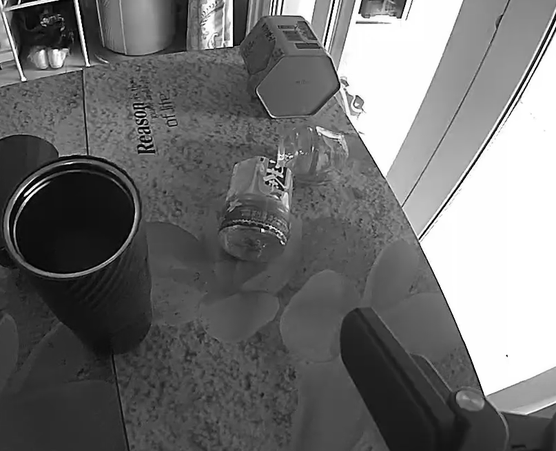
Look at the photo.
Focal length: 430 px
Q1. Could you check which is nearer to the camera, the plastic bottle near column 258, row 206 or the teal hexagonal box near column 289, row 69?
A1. plastic bottle

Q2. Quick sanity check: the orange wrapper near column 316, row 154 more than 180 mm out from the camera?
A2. Yes.

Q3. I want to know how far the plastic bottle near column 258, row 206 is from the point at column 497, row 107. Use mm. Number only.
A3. 487

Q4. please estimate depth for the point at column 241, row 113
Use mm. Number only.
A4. 483

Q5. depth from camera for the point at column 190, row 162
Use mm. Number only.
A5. 433

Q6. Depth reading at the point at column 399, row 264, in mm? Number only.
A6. 411

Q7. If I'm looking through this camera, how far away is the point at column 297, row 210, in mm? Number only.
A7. 422

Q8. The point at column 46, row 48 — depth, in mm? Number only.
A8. 1427

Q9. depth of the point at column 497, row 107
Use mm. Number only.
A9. 603

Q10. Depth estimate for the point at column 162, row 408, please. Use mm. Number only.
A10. 301

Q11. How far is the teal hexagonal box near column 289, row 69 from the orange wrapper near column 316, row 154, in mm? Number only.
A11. 107

